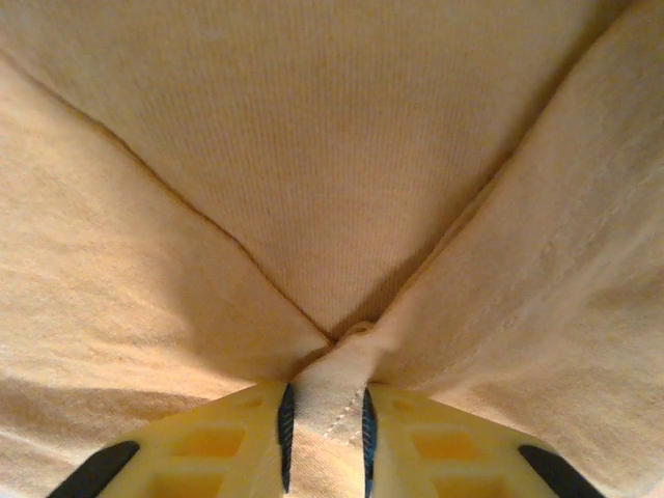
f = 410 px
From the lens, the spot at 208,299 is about 3.1 inches away.
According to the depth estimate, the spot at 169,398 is 3.9 inches from the camera.
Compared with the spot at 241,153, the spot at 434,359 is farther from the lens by 0.9 inches.
